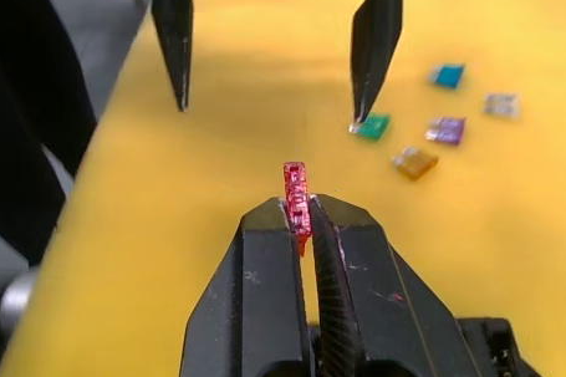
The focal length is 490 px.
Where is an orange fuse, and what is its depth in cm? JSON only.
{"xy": [413, 161], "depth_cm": 25.8}
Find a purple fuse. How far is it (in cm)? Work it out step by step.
Pixel: (445, 130)
Opposite edges: (427, 130), (463, 132)
Size in the image = √((463 − 427)² + (132 − 130)²) = 36 px
Physical size ≈ 1.9 cm
Depth = focal length × physical size / size in the image = 490 × 1.9 / 36 = 25.9 cm
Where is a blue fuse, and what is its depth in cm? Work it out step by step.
Pixel: (448, 75)
Opposite edges: (431, 76), (462, 76)
Size in the image = 462 − 431 = 31 px
Physical size ≈ 1.8 cm
Depth = focal length × physical size / size in the image = 490 × 1.8 / 31 = 28.5 cm
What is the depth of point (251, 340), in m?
0.06
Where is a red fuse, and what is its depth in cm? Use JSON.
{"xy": [294, 187], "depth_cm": 10.4}
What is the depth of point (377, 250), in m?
0.07
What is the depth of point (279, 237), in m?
0.07
